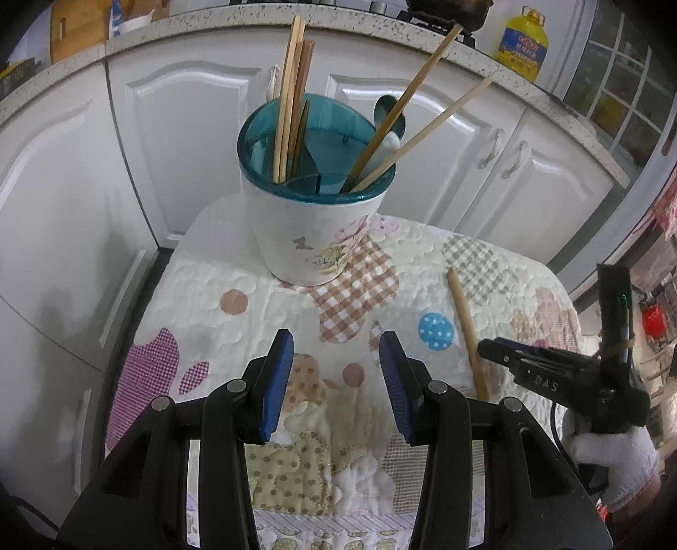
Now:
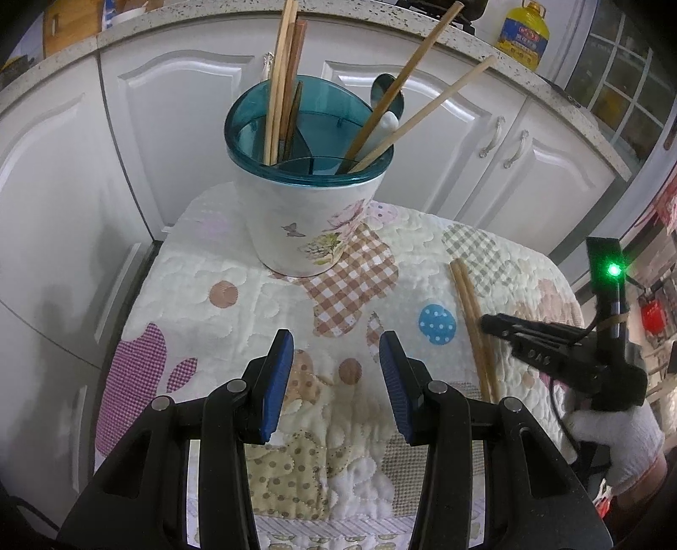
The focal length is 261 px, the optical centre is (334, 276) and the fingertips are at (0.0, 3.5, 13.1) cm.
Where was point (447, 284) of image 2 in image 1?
[446, 293]
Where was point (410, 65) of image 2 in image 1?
[412, 87]
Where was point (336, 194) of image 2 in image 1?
[342, 211]
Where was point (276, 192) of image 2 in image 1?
[286, 208]
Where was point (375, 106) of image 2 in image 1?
[378, 126]
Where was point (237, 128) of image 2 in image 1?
[249, 145]
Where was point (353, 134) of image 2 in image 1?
[357, 151]
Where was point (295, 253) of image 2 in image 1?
[303, 264]
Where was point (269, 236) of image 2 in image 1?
[278, 248]
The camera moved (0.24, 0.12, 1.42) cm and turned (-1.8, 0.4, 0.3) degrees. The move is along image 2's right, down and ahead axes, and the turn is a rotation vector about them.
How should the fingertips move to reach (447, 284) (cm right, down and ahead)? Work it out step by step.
In image 1: (446, 293)
Lens distortion: small
Without the rotation = (446, 293) rotated by (1.8, -0.4, -0.3) degrees = (444, 284)
Disparity in x = 444 - 447 = -3 px, too small to triangulate
Depth ≈ 26.1 cm
Right of the camera ≈ 12.1 cm
Down from the camera ≈ 0.9 cm
From the fingertips = (right, down, depth) - fingertips = (12.1, 0.9, 26.1) - (0.0, 3.5, 13.1) = (12.1, -2.6, 13.0) cm
Between the fingers? no
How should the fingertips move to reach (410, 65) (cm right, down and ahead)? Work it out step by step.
In image 1: (412, 87)
Lens distortion: too large to triangulate
Depth ≈ 12.2 cm
Right of the camera ≈ 4.8 cm
Down from the camera ≈ -13.6 cm
From the fingertips = (right, down, depth) - fingertips = (4.8, -13.6, 12.2) - (0.0, 3.5, 13.1) = (4.8, -17.1, -0.9) cm
Between the fingers? no
